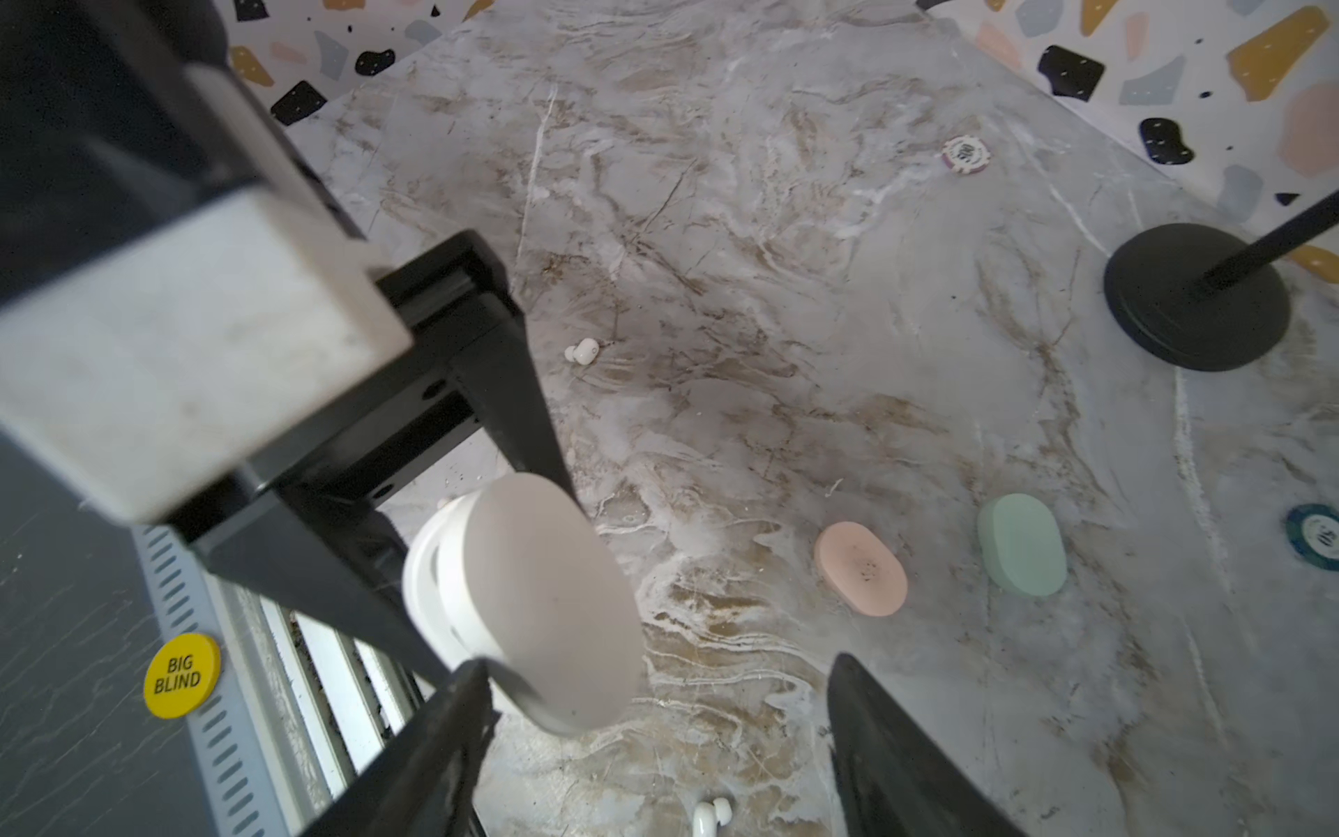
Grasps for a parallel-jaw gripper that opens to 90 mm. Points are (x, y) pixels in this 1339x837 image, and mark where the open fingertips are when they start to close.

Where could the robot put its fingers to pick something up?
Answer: [[944, 548], [1077, 546]]

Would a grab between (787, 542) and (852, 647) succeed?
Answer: No

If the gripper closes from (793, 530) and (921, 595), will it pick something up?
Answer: Yes

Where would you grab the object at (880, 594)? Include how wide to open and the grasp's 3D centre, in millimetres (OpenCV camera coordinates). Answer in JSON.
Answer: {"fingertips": [[821, 604], [884, 534]], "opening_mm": 63, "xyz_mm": [130, 97, 315]}

